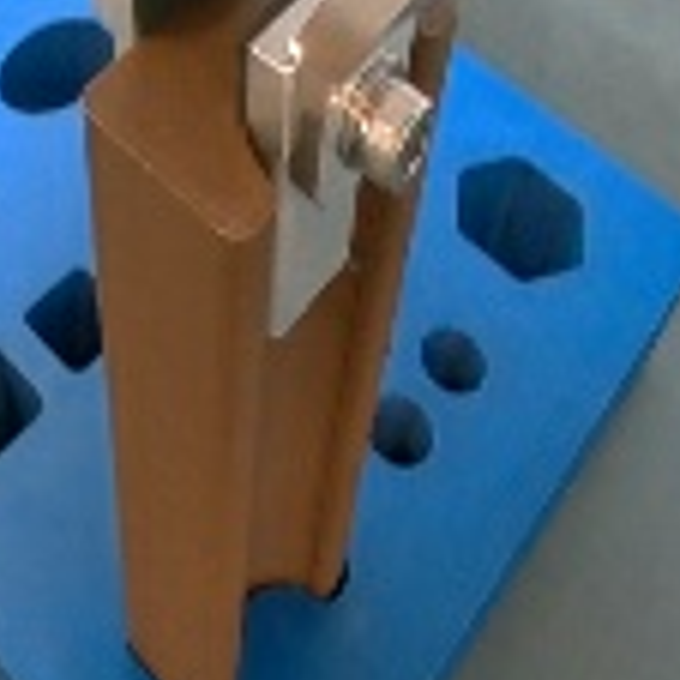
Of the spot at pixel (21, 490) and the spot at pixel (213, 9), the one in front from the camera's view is the spot at pixel (213, 9).
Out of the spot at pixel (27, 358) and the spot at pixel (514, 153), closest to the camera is the spot at pixel (27, 358).
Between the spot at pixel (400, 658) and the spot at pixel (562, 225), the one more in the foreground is the spot at pixel (400, 658).
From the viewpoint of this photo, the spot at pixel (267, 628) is 9 in away.
